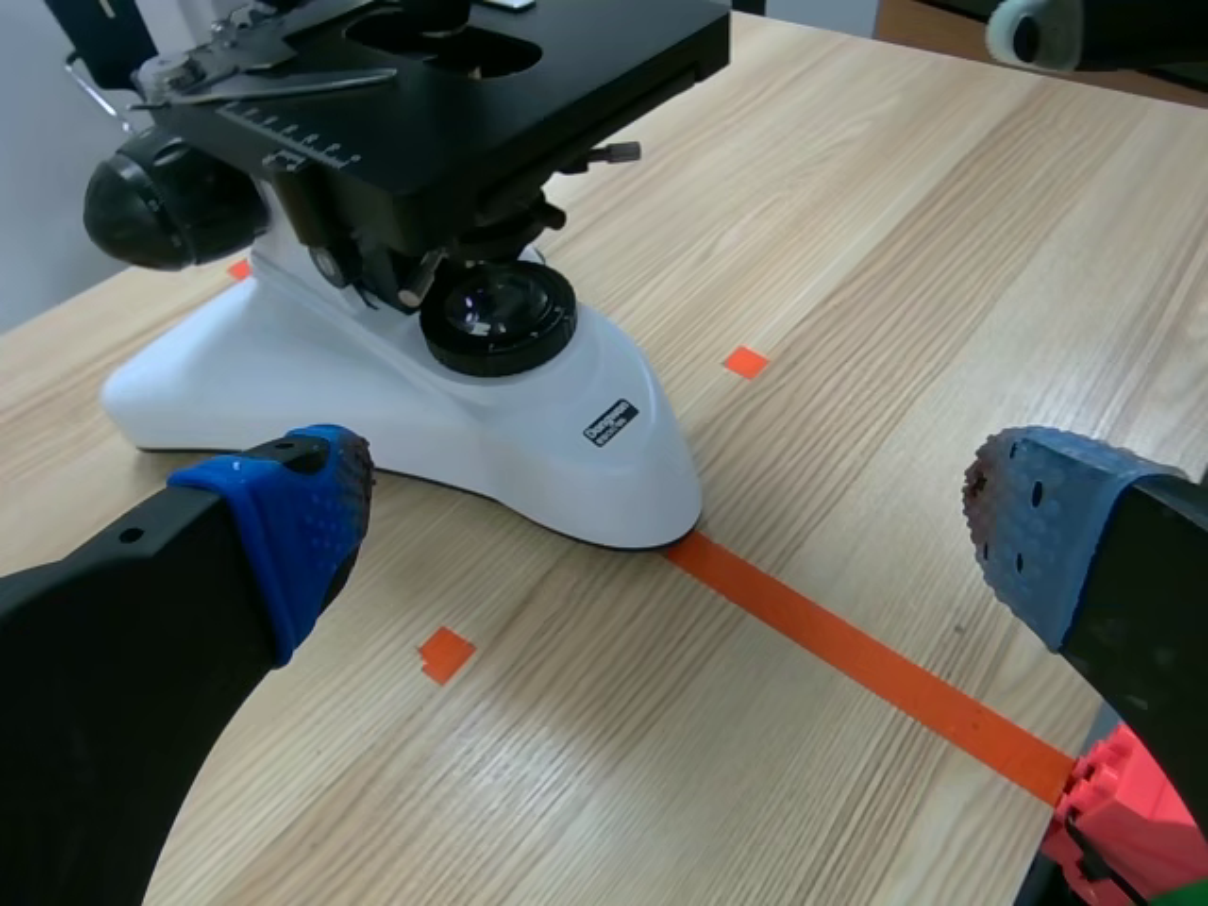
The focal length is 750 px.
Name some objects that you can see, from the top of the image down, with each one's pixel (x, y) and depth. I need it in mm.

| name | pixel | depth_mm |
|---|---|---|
| white and black microscope | [384, 167] | 186 |
| orange tape strip | [746, 363] | 397 |
| orange tape strip | [442, 655] | 299 |
| orange tape strip | [956, 716] | 269 |
| red plastic block | [1122, 803] | 222 |

